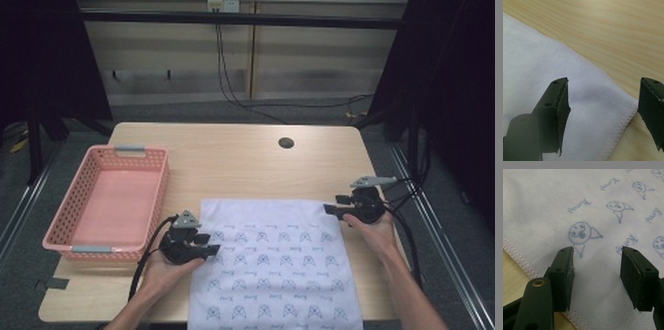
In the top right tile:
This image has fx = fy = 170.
Query: Please tell me the depth of the spot at pixel x=514, y=138 as seen from the camera. Report lengths in cm. Tell me briefly.
Result: About 5.6 cm.
Query: How far does the spot at pixel x=636, y=86 lie from the point of view of this shot? Report lengths in cm. Answer in a sentence.
Result: Its depth is about 13.9 cm.
Query: In this picture, how far from the camera is the spot at pixel x=604, y=109? Report lengths in cm. Tell me briefly.
Result: Around 11.6 cm.
